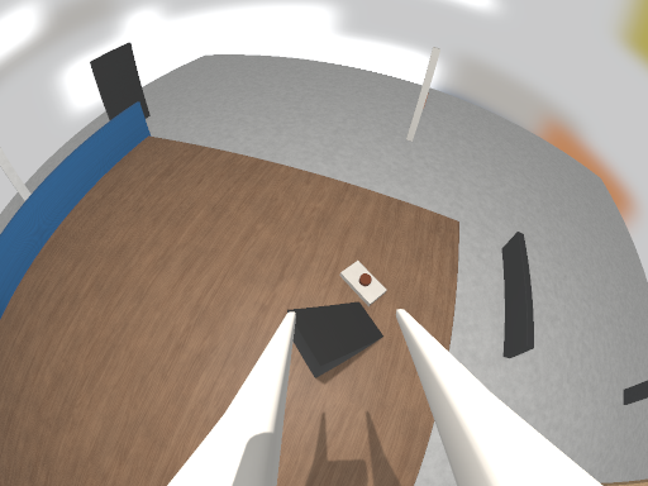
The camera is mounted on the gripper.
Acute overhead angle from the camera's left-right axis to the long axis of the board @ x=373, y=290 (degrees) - 51°
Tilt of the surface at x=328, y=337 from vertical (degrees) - 45°
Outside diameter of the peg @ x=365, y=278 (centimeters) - 2.5 centimeters
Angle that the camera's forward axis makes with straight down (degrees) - 36°
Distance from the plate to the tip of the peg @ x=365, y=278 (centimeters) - 1.0 centimeters
